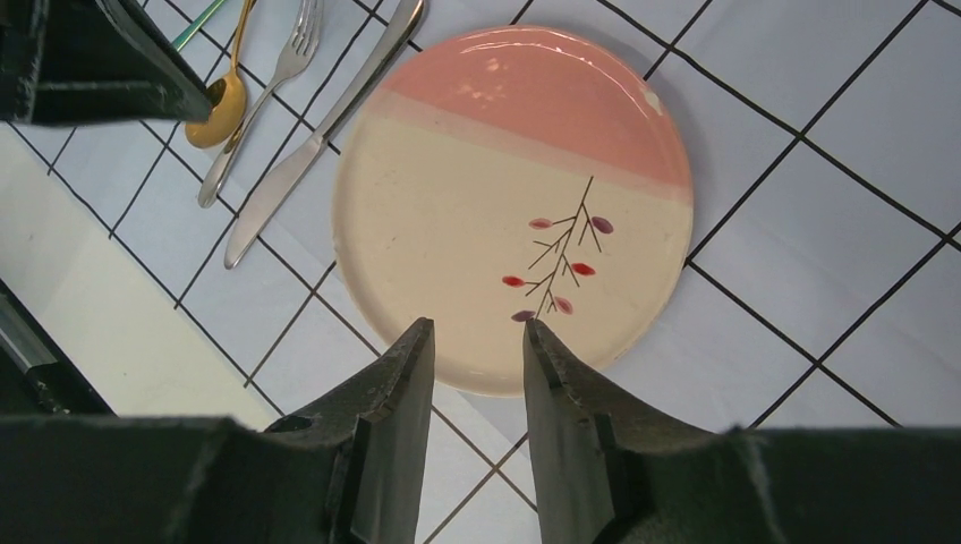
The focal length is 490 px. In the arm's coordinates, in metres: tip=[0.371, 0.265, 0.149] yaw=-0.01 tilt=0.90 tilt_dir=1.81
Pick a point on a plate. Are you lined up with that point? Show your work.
Plate: pixel (511, 214)
Spot straight below the gripper: (549, 294)
Offset right in the picture ≈ -0.021 m
Offset up in the picture ≈ 0.046 m
Picture right, in the arm's axes = (cos(yaw), sin(yaw)) = (cos(-0.01), sin(-0.01)) = (1.000, -0.010)
Picture up, in the arm's axes = (-sin(yaw), cos(yaw)) = (0.010, 1.000)
Move = offset right × picture right + offset up × picture up = -0.021 × (1.000, -0.010) + 0.046 × (0.010, 1.000) = (-0.021, 0.046) m
Target = tip + move = (0.371, 0.265) + (-0.021, 0.046) = (0.350, 0.311) m
Length of the move = √((-0.021)² + 0.046²) = 0.051 m
Lined up (within 0.02 m)? 0.051 ≥ 0.02, so no
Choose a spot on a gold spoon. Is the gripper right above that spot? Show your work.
Gold spoon: pixel (228, 85)
Spot straight below the gripper: (549, 294)
Offset right in the picture ≈ -0.219 m
Offset up in the picture ≈ 0.139 m
Picture right, in the arm's axes = (cos(yaw), sin(yaw)) = (cos(-0.01), sin(-0.01)) = (1.000, -0.010)
Picture up, in the arm's axes = (-sin(yaw), cos(yaw)) = (0.010, 1.000)
Move = offset right × picture right + offset up × picture up = -0.219 × (1.000, -0.010) + 0.139 × (0.010, 1.000) = (-0.218, 0.141) m
Target = tip + move = (0.371, 0.265) + (-0.218, 0.141) = (0.153, 0.406) m
Length of the move = √((-0.218)² + 0.141²) = 0.260 m
Lined up (within 0.02 m)? 0.260 ≥ 0.02, so no
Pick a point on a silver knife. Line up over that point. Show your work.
Silver knife: pixel (278, 184)
Spot straight below the gripper: (549, 294)
Offset right in the picture ≈ -0.186 m
Offset up in the picture ≈ 0.071 m
Picture right, in the arm's axes = (cos(yaw), sin(yaw)) = (cos(-0.01), sin(-0.01)) = (1.000, -0.010)
Picture up, in the arm's axes = (-sin(yaw), cos(yaw)) = (0.010, 1.000)
Move = offset right × picture right + offset up × picture up = -0.186 × (1.000, -0.010) + 0.071 × (0.010, 1.000) = (-0.185, 0.073) m
Target = tip + move = (0.371, 0.265) + (-0.185, 0.073) = (0.186, 0.338) m
Length of the move = √((-0.185)² + 0.073²) = 0.199 m
Lined up already (within 0.02 m)? 0.199 ≥ 0.02, so no
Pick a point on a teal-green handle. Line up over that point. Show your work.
Teal-green handle: pixel (192, 28)
Spot straight below the gripper: (549, 294)
Offset right in the picture ≈ -0.258 m
Offset up in the picture ≈ 0.184 m
Picture right, in the arm's axes = (cos(yaw), sin(yaw)) = (cos(-0.01), sin(-0.01)) = (1.000, -0.010)
Picture up, in the arm's axes = (-sin(yaw), cos(yaw)) = (0.010, 1.000)
Move = offset right × picture right + offset up × picture up = -0.258 × (1.000, -0.010) + 0.184 × (0.010, 1.000) = (-0.256, 0.187) m
Target = tip + move = (0.371, 0.265) + (-0.256, 0.187) = (0.115, 0.452) m
Length of the move = √((-0.256)² + 0.187²) = 0.317 m
Lined up already (within 0.02 m)? 0.317 ≥ 0.02, so no
